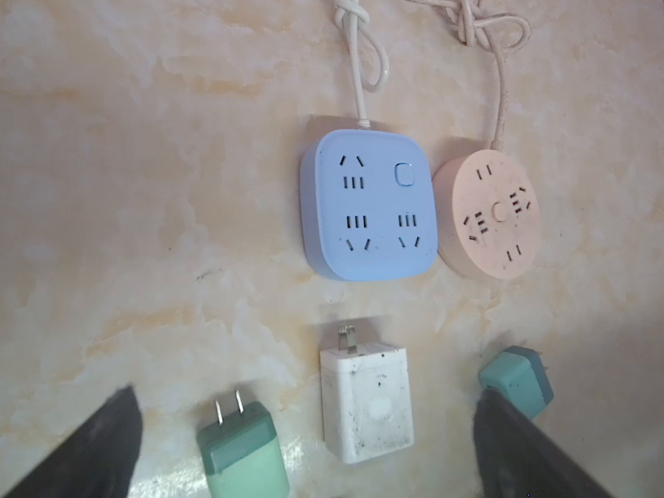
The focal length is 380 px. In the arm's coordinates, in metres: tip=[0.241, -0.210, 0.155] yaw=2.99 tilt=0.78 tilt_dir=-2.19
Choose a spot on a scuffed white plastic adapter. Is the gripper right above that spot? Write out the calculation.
Scuffed white plastic adapter: pixel (364, 405)
Spot straight below the gripper: (198, 339)
Error right in the picture ~ 0.097 m
Error up in the picture ~ -0.038 m
Picture right, in the arm's axes = (cos(yaw), sin(yaw)) = (cos(2.99), sin(2.99)) = (-0.989, 0.151)
Picture up, in the arm's axes = (-sin(yaw), cos(yaw)) = (-0.151, -0.989)
Move = error right * picture right + error up * picture up = 0.097 * (-0.989, 0.151) + (-0.038) * (-0.151, -0.989) = (-0.090, 0.052) m
New position = tip + move = (0.241, -0.210) + (-0.090, 0.052) = (0.151, -0.158) m
Distance to move = sqrt((-0.090)**2 + 0.052**2) = 0.104 m
Lined up (within 0.02 m)? 0.104 >= 0.02, so no
